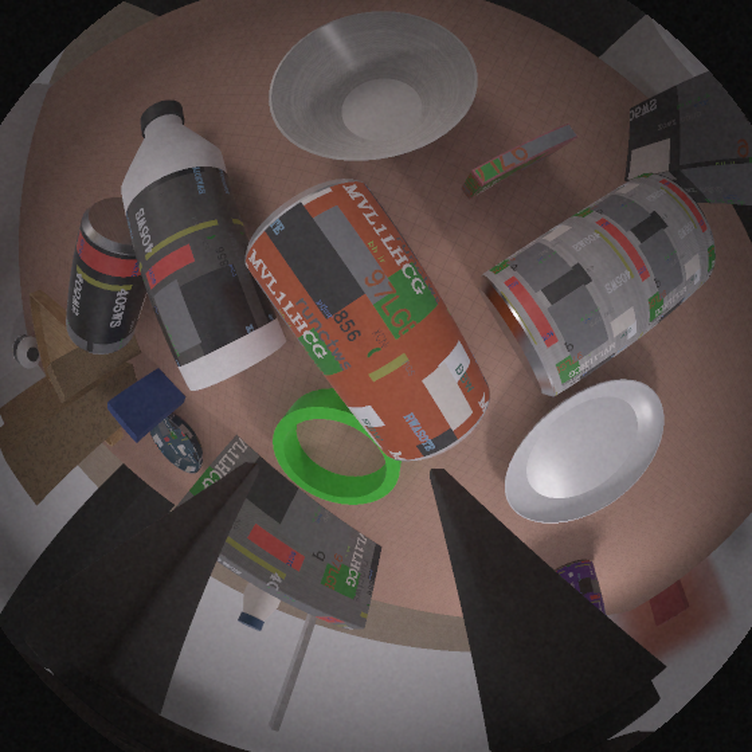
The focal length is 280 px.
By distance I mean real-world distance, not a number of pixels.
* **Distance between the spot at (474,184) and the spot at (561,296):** 6 cm
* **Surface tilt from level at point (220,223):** 77 degrees
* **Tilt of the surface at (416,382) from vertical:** 70 degrees
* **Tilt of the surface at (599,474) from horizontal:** 0 degrees
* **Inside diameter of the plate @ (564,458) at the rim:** 14 cm
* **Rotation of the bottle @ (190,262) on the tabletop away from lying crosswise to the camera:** 72 degrees
